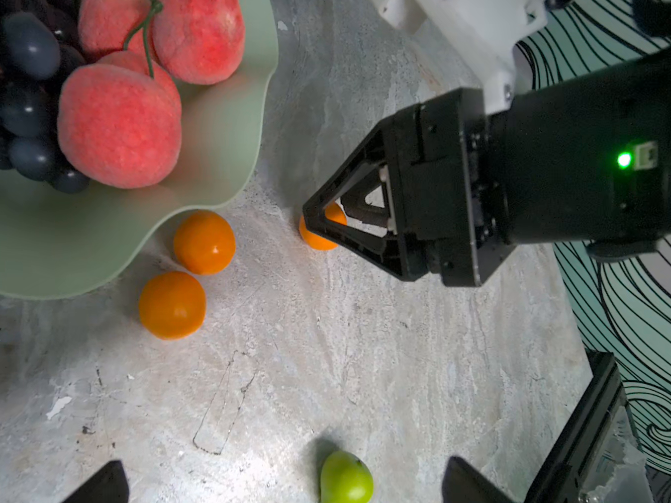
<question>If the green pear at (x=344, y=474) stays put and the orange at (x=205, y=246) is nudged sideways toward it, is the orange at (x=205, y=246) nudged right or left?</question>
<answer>right</answer>
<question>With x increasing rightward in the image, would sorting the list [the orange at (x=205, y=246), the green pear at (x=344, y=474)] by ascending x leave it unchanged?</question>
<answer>yes</answer>
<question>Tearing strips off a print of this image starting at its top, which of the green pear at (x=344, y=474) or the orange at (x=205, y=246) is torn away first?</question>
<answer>the orange</answer>
